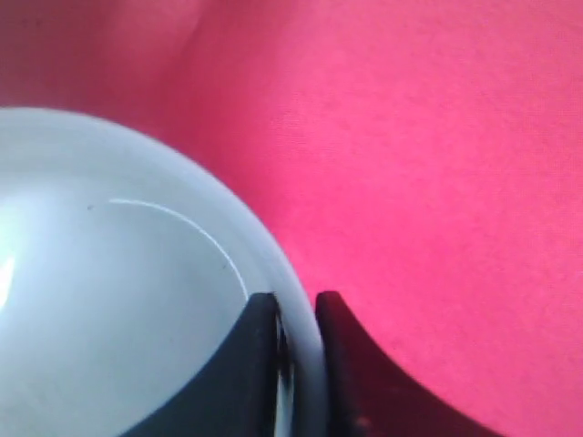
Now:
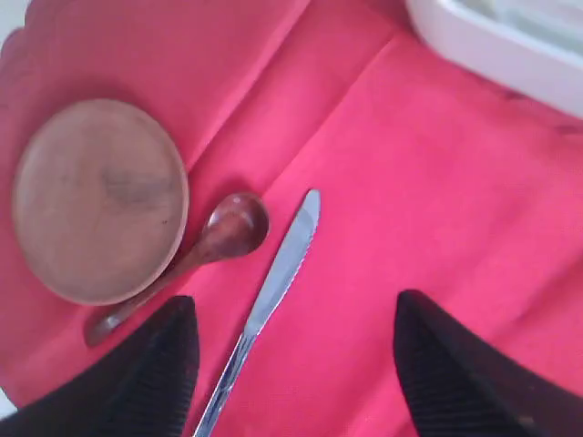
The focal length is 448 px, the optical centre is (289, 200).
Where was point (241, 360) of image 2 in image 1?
out of view
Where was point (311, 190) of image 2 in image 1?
out of view
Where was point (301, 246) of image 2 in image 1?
out of view
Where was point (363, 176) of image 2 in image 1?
out of view
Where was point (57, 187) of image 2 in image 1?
out of view
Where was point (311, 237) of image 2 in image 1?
out of view
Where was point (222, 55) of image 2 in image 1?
out of view
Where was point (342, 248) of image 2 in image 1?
out of view
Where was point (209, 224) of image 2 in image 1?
out of view
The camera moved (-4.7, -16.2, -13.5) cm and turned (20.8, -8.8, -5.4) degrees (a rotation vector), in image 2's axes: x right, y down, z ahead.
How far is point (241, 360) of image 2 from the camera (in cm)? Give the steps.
In image 1: out of view, so can't triangulate
Estimated depth ≈ 29.4 cm
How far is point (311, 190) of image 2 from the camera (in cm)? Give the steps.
In image 1: out of view, so can't triangulate
Estimated depth ≈ 28.8 cm
